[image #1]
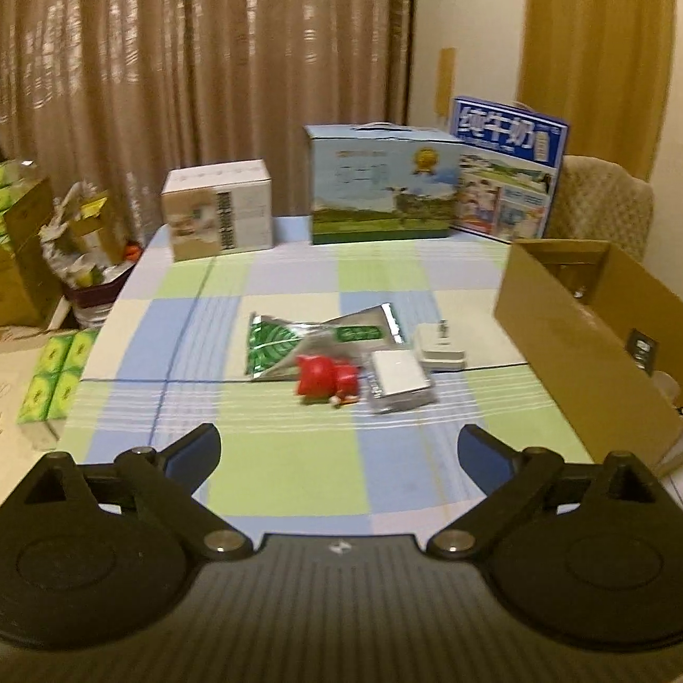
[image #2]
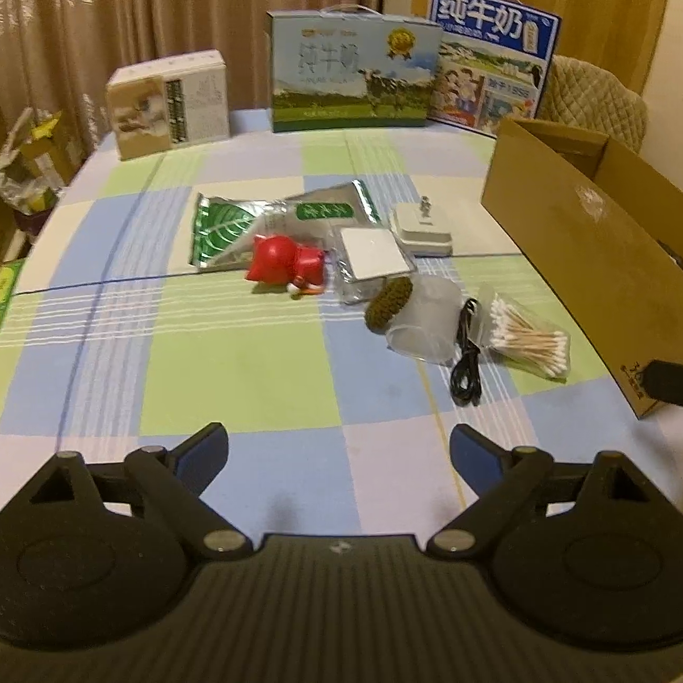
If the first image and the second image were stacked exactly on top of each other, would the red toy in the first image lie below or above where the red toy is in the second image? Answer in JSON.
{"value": "below"}
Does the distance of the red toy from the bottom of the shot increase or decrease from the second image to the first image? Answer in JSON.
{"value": "decrease"}
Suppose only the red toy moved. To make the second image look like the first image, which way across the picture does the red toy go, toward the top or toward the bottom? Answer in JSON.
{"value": "toward the bottom"}
